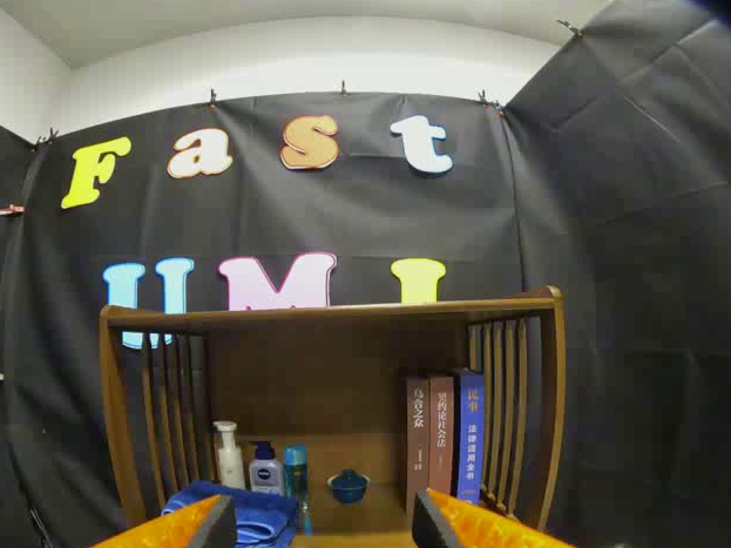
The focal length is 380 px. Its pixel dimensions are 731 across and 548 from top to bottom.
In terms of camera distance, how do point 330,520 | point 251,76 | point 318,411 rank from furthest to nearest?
point 251,76 → point 318,411 → point 330,520

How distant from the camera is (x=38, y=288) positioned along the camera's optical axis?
0.983 m

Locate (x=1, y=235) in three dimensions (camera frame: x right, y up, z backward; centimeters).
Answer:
(-133.6, 25.7, -95.5)

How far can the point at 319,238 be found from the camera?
1134 mm

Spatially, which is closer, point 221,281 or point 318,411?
point 318,411

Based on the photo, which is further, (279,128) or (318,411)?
(279,128)

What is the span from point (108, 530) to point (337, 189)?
1.538 meters

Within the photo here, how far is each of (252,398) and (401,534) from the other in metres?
0.421

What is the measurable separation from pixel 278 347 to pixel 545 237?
36.14 inches

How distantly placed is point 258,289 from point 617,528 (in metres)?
1.242

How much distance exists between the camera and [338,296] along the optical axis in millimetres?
1093

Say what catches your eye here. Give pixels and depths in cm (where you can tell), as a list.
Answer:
- folded blue towel (242, 525)
- small blue bowl (347, 485): 57.6 cm
- small blue-and-white bottle (265, 471): 57.5 cm

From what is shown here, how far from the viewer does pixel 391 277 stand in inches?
44.41

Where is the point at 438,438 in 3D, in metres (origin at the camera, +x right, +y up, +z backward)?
(0.121, -0.288, -0.543)

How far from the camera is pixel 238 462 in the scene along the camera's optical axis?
56.0 cm

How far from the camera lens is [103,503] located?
816mm

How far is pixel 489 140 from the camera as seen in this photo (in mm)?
1320

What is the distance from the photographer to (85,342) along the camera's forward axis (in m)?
0.956
